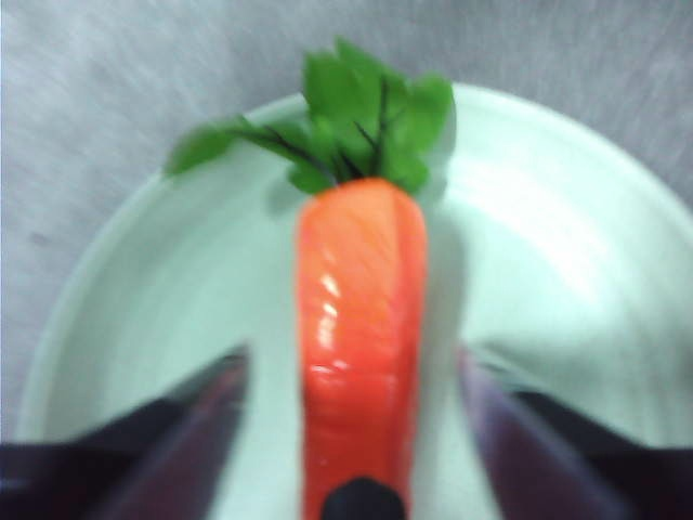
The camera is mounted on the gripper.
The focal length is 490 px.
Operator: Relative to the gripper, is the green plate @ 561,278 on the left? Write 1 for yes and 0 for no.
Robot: 0
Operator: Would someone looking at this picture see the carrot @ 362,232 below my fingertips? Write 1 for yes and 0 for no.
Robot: 0
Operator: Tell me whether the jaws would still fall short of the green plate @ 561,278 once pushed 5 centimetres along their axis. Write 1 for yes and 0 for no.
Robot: 0
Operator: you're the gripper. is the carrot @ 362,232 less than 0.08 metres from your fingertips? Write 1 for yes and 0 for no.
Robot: 1
